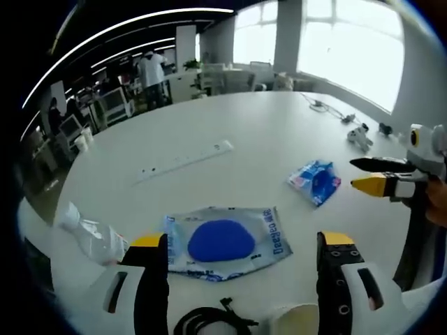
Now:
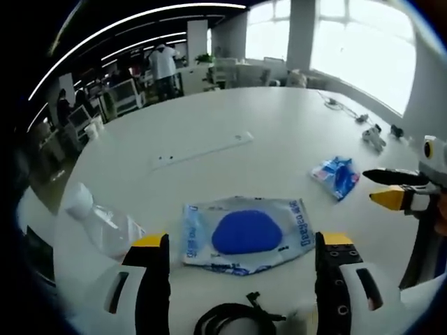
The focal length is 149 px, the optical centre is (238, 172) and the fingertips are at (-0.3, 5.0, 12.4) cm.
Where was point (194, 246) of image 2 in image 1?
[171, 254]
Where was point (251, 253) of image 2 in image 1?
[225, 261]
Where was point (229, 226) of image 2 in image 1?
[204, 235]
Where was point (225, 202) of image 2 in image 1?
[200, 212]
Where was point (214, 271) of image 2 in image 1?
[189, 277]
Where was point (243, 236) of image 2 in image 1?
[217, 245]
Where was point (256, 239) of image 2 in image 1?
[229, 248]
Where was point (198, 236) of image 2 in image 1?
[175, 245]
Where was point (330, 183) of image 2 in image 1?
[307, 189]
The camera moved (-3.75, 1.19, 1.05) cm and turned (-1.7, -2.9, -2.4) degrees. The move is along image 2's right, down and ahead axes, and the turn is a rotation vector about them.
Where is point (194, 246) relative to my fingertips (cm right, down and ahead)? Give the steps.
Same point in image 1: (171, 254)
Lens distortion: too large to triangulate
Depth: about 20.0 cm
Right of the camera: about -6.7 cm
Down from the camera: about 11.3 cm
From the fingertips = (right, down, depth) - fingertips = (-6.7, 11.3, 20.0) - (-0.3, 5.0, 12.4) = (-6.4, 6.3, 7.6) cm
Between the fingers? no
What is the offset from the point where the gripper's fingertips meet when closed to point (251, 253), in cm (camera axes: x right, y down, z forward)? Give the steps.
Same point in image 1: (225, 261)
Lens distortion: too large to triangulate
Depth: about 20.3 cm
Right of the camera: about 2.1 cm
Down from the camera: about 12.4 cm
From the fingertips = (right, down, depth) - fingertips = (2.1, 12.4, 20.3) - (-0.3, 5.0, 12.4) = (2.4, 7.4, 7.9) cm
Between the fingers? no
